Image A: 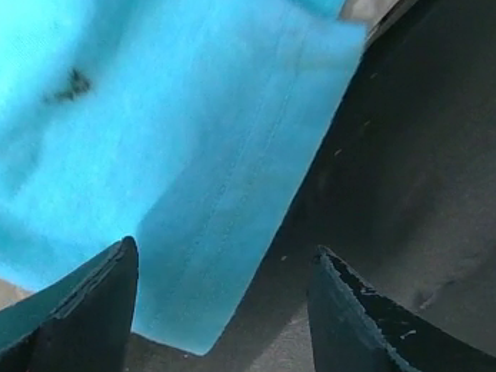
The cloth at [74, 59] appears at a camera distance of 14.4 cm.
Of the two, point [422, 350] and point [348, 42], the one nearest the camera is point [422, 350].
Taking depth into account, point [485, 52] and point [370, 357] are 10.6 cm apart.
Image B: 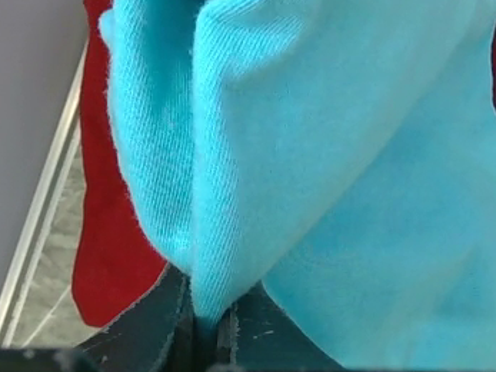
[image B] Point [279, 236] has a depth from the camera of 10.9 cm.
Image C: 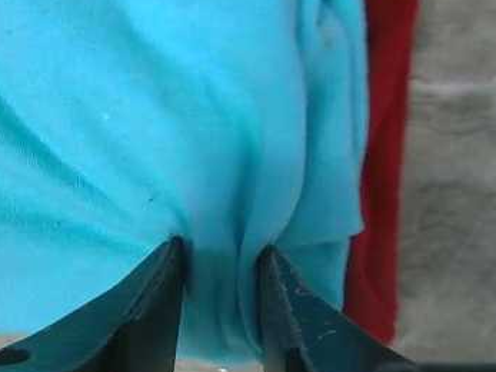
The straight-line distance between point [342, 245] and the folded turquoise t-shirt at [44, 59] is 10.0 cm.
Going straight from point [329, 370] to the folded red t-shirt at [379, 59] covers 11.7 cm.
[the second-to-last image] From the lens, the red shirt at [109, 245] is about 35.3 cm away.
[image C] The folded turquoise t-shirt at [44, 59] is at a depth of 15.7 cm.
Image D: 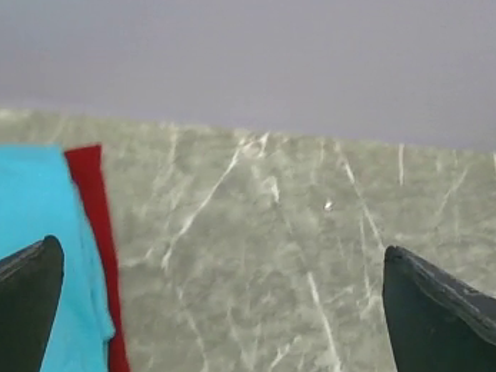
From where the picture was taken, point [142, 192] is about 52.5 cm away.
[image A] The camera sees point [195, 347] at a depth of 16.6 cm.
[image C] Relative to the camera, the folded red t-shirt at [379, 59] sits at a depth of 16.7 cm.
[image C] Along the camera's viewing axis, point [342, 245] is 16.5 cm out.
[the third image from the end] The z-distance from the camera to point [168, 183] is 10.0 cm.
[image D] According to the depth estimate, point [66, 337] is 38.9 cm from the camera.
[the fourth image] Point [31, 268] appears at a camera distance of 12.7 cm.
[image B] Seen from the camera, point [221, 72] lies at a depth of 9.3 cm.
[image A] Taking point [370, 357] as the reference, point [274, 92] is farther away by 7.3 cm.
